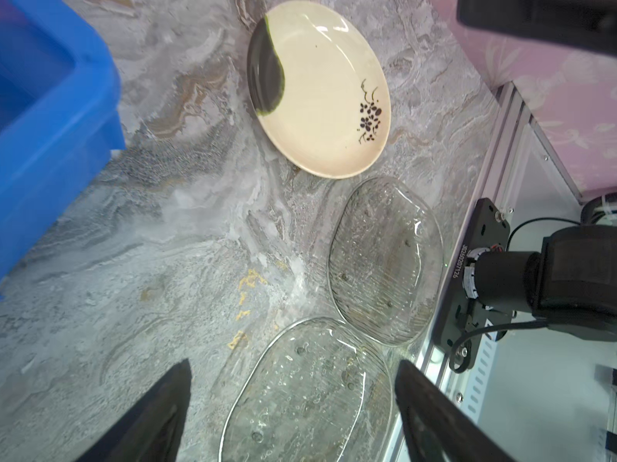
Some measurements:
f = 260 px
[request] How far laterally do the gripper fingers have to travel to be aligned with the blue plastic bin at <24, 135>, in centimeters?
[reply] Something like 8.3 centimeters left.
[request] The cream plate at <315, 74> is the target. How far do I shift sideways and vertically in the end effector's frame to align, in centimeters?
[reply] It's 2.4 centimeters right and 9.8 centimeters up.
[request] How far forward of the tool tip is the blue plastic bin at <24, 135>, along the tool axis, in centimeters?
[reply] Roughly 2.4 centimeters ahead of the tips.
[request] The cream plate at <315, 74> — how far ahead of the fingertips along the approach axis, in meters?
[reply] 0.222 meters forward.
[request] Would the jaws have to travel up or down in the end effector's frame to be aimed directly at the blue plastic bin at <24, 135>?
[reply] Move up.
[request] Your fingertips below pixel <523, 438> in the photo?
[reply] No.
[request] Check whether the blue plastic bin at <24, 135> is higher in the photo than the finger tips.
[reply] Yes.
